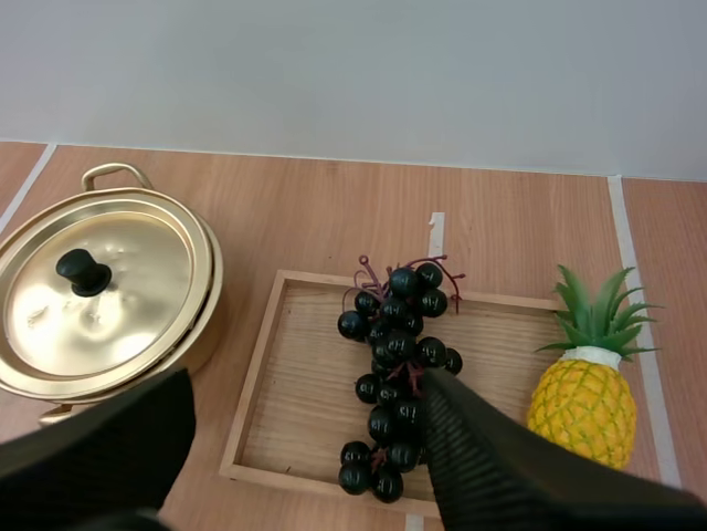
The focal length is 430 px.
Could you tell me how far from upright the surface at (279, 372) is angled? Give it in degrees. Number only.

89

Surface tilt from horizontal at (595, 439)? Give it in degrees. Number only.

18

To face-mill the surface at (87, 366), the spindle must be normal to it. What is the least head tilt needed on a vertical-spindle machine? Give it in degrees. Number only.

7

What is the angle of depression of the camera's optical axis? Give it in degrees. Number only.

60

